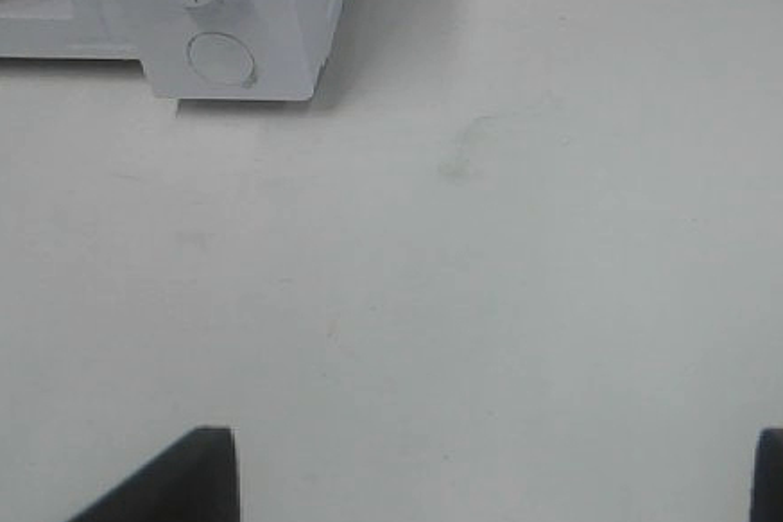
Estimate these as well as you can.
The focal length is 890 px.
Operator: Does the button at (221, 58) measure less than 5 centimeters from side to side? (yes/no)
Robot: yes
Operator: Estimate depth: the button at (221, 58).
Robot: Maybe 19.5 inches.
